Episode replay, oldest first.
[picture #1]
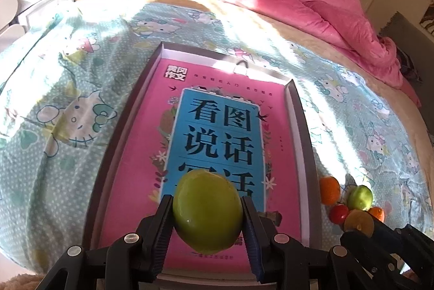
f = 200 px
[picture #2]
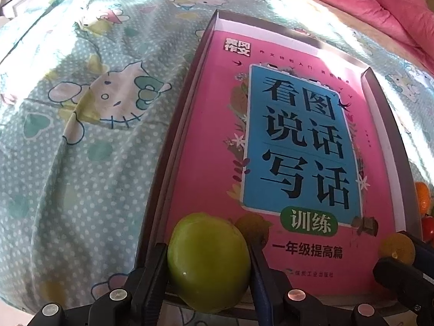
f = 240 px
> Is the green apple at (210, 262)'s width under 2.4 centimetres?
No
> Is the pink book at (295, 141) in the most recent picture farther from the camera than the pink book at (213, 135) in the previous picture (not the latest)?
No
